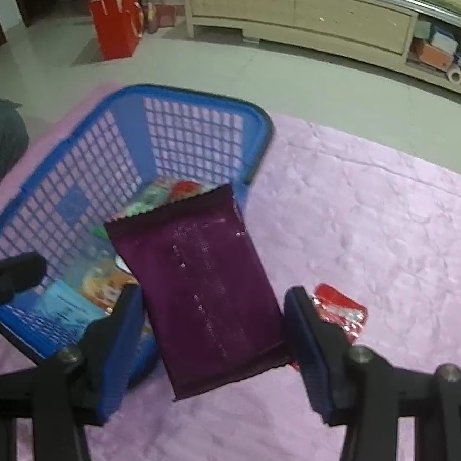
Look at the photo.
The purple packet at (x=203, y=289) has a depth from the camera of 113mm.
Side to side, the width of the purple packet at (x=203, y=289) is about 46mm.
